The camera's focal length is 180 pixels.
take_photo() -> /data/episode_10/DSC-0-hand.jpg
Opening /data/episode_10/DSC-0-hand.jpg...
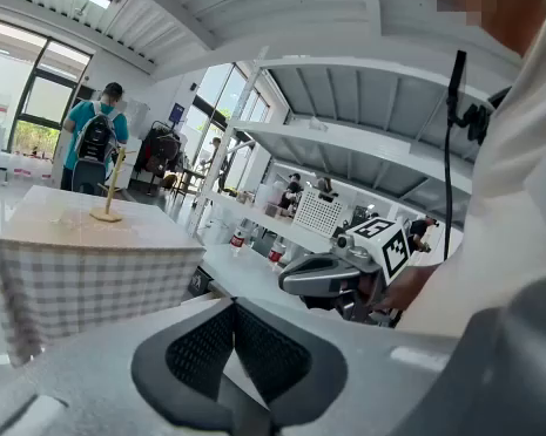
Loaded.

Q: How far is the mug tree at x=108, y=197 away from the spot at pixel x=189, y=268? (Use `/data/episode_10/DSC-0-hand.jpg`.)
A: A straight line from the mug tree at x=108, y=197 to the spot at pixel x=189, y=268 would be 52.8 centimeters long.
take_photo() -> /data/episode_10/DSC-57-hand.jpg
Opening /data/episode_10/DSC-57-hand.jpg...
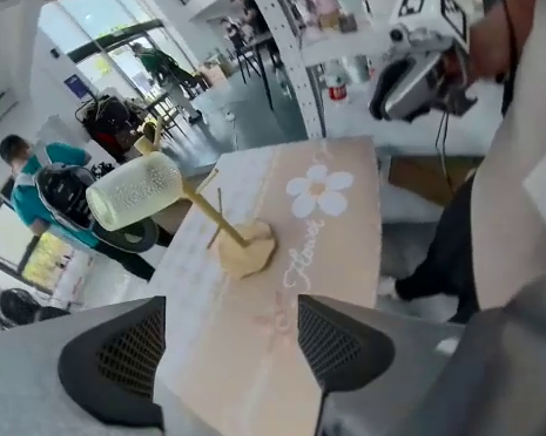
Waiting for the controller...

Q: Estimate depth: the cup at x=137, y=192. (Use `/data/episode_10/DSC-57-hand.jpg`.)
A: The cup at x=137, y=192 has a depth from the camera of 15.7 centimeters.
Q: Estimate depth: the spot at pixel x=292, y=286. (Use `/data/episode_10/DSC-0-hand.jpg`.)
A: From where the picture was taken, the spot at pixel x=292, y=286 is about 21.6 centimeters away.
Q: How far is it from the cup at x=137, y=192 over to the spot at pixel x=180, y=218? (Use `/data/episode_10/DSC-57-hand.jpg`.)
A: Measured in 3D, the distance from the cup at x=137, y=192 to the spot at pixel x=180, y=218 is 172.6 centimeters.
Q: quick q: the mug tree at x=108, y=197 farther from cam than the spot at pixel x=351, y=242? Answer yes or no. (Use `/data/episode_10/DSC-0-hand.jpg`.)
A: Yes
